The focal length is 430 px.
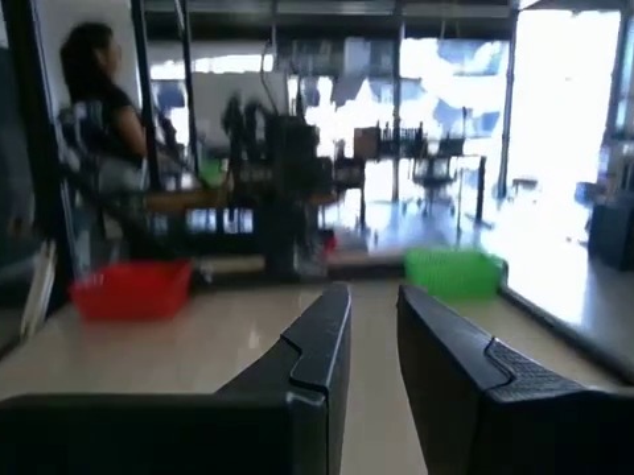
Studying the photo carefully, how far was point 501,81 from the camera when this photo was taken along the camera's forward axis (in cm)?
331.1

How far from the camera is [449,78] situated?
317.5cm

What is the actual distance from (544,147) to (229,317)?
11.442 ft

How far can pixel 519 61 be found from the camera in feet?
10.87

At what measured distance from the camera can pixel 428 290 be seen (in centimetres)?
78.2

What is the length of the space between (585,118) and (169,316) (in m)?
3.75

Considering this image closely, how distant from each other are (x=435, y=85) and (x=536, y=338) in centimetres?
289.2

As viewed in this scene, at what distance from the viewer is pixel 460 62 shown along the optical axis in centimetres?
319.8

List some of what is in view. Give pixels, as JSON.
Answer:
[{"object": "table", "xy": [172, 202]}]

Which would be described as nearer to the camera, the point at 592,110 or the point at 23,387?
the point at 23,387

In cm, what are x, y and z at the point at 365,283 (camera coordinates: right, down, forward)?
(10.4, 9.6, 90.4)

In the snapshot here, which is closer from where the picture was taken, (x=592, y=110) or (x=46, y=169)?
(x=46, y=169)

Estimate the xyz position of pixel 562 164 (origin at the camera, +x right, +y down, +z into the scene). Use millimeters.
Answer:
(2068, -618, 3466)

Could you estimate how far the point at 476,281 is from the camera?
2.561 feet

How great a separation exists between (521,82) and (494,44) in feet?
1.22

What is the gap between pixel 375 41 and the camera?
298.3 cm

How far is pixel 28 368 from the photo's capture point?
601mm

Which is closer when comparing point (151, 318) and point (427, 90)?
point (151, 318)
